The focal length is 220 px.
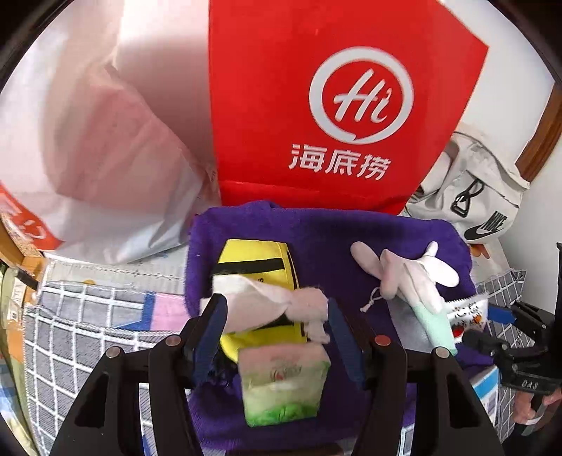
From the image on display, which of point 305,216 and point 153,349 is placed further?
point 305,216

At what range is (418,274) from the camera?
18.4 centimetres

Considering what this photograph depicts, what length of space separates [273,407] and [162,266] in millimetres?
166

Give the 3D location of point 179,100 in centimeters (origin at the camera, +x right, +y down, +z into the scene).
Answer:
(-11.6, -17.1, 19.6)

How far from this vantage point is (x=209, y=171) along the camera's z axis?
8.59 inches

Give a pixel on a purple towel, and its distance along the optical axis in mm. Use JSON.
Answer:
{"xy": [316, 239], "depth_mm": 218}

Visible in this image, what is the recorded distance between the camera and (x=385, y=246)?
23.5 cm

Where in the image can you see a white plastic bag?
(98, 147)

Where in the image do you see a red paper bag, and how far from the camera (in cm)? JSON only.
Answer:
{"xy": [334, 105], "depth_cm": 13.1}

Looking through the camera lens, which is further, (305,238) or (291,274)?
(305,238)

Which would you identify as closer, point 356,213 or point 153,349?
point 153,349

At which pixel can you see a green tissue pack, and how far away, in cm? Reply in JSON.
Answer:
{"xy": [285, 386], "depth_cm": 10.5}

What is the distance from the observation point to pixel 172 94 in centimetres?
18.7

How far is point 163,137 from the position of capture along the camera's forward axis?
0.143 m

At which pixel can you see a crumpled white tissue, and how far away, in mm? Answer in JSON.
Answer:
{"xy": [278, 305], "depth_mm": 144}

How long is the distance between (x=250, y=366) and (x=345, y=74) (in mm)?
195

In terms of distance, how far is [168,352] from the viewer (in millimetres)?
65

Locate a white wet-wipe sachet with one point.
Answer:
(467, 312)

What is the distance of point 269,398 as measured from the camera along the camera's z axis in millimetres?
108

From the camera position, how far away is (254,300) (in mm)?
145

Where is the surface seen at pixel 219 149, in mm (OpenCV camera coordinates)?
(-50, -81, 168)

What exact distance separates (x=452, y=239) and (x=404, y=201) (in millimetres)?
103

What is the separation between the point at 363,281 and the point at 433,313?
85mm
